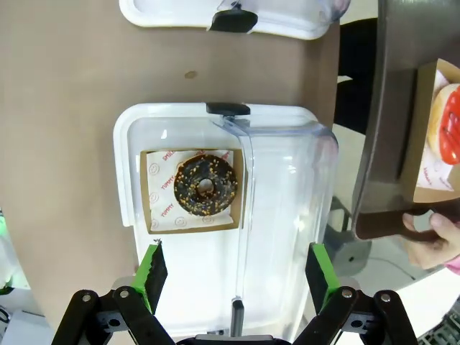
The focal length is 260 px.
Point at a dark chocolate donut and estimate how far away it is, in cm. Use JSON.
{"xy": [205, 181], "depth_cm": 37.5}
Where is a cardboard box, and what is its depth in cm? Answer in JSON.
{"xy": [237, 206], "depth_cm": 40.0}
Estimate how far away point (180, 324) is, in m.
0.486
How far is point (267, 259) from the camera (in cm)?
47.9
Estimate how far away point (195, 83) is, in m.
0.352
